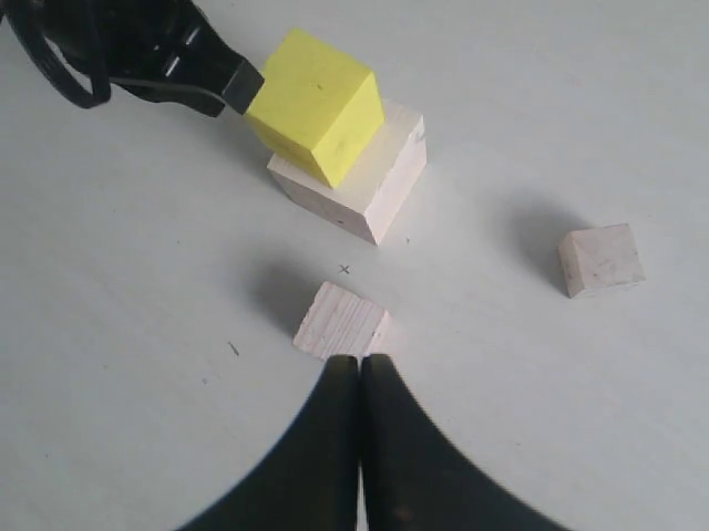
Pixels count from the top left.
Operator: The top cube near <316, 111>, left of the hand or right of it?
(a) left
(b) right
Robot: (a) left
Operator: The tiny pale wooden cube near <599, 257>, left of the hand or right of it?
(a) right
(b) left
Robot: (a) right
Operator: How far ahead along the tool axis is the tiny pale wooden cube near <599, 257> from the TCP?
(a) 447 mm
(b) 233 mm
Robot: (b) 233 mm
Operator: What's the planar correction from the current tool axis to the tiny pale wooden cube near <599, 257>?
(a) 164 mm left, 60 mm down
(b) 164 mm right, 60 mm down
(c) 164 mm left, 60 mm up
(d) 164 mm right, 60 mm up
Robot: (b) 164 mm right, 60 mm down
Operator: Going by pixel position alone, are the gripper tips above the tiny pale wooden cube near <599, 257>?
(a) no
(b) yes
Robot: (a) no
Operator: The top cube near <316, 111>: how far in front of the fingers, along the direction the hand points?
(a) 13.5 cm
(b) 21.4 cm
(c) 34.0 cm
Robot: (b) 21.4 cm
